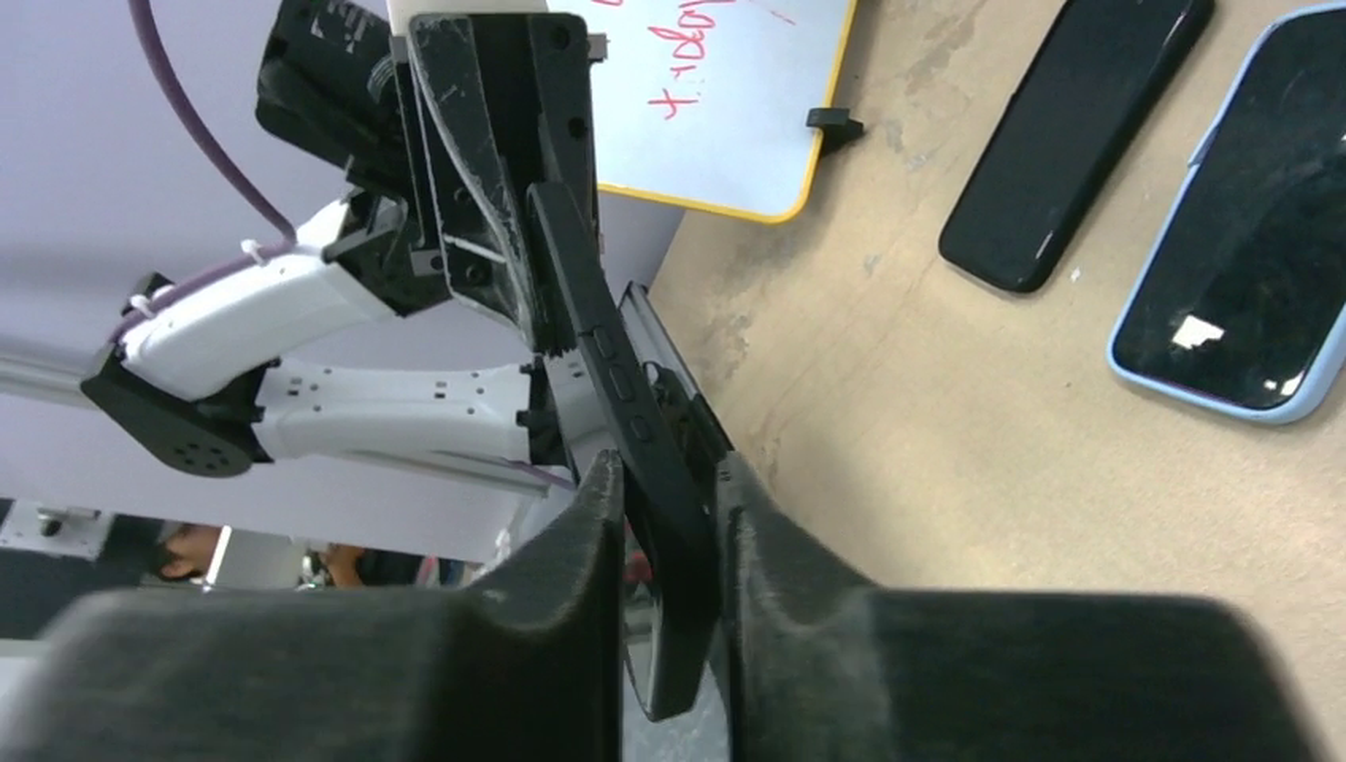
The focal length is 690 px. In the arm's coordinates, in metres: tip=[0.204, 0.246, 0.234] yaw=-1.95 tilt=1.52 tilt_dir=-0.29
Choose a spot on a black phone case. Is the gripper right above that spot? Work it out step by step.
Black phone case: at (1016, 270)
Where the gripper would land: (1221, 603)
Gap right in the picture ≈ -0.021 m
Gap up in the picture ≈ 0.167 m
Picture right, in the arm's axes = (cos(yaw), sin(yaw)) = (cos(-1.95), sin(-1.95)) = (-0.370, -0.929)
Picture up, in the arm's axes = (-sin(yaw), cos(yaw)) = (0.929, -0.370)
Move = gap right * picture right + gap up * picture up = -0.021 * (-0.370, -0.929) + 0.167 * (0.929, -0.370) = (0.163, -0.042) m
Target = tip + move = (0.204, 0.246) + (0.163, -0.042) = (0.367, 0.204) m
Distance to move = sqrt(0.163^2 + (-0.042)^2) = 0.168 m
Lined up (within 0.02 m)? 0.168 >= 0.02, so no
